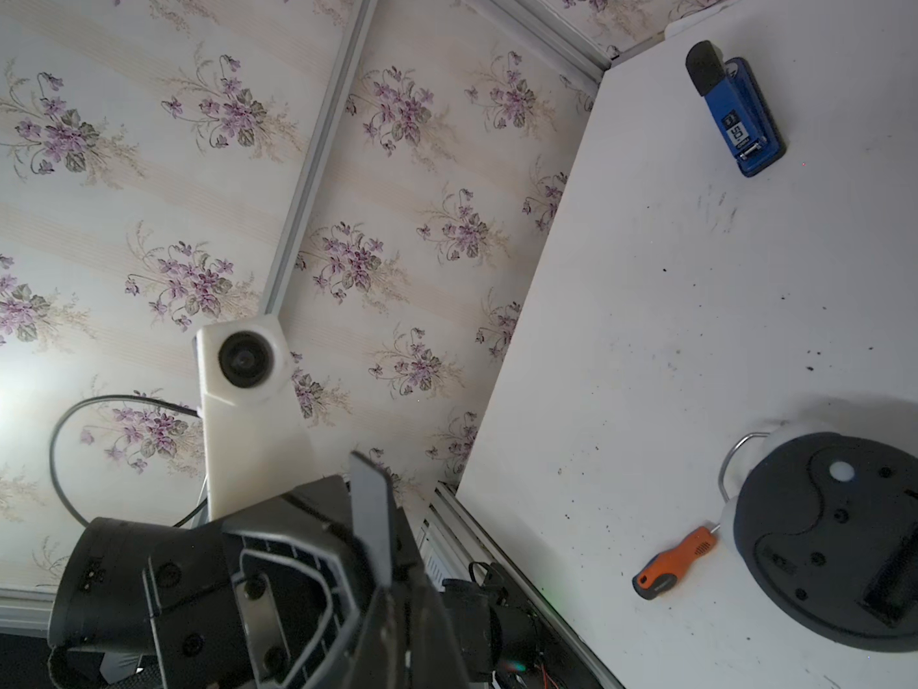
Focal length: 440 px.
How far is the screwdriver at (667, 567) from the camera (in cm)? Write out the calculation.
True span ≈ 8.2 cm
Edges: (639, 594), (709, 529)
Span in the image = √((709 - 639)² + (594 - 529)²) = 96 px
Distance = focal length × true span / span in the image = 440 × 8.2 / 96 = 37.6 cm
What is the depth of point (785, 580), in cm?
29.1
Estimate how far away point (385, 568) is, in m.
0.10
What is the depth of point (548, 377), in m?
0.62
